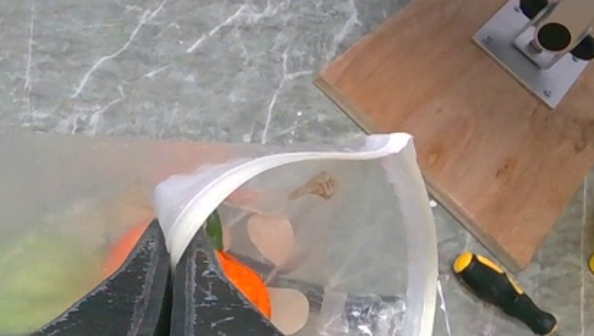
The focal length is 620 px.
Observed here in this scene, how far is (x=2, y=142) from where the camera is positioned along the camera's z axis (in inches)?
15.41

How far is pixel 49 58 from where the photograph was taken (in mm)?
438

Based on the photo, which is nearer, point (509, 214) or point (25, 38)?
point (25, 38)

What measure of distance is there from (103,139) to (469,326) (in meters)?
0.296

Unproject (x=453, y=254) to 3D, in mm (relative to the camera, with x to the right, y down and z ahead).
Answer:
(118, 66, 500)

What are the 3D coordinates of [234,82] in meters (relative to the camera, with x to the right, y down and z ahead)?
(-0.051, -0.068, 0.496)

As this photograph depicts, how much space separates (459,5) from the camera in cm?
64.0

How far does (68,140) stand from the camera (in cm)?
41.1

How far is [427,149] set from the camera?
52.6cm

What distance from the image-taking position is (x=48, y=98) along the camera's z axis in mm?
422

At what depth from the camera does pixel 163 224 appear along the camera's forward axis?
0.423ft

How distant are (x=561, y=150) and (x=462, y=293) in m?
0.190

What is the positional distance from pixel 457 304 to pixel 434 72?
20.9cm

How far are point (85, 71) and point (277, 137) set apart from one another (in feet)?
0.506

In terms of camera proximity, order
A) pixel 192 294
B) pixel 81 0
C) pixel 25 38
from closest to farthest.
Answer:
pixel 192 294 < pixel 25 38 < pixel 81 0

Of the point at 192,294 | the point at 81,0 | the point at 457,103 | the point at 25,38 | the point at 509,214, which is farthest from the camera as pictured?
the point at 457,103

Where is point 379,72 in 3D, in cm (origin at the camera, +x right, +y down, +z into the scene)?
(6.9, -8.2, 54.9)

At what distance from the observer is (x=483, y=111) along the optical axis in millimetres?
575

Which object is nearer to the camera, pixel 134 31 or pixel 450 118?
pixel 134 31

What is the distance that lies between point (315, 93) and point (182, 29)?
122 mm

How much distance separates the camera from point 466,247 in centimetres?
50.9

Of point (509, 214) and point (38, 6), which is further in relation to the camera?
point (509, 214)

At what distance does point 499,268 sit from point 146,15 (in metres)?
0.334
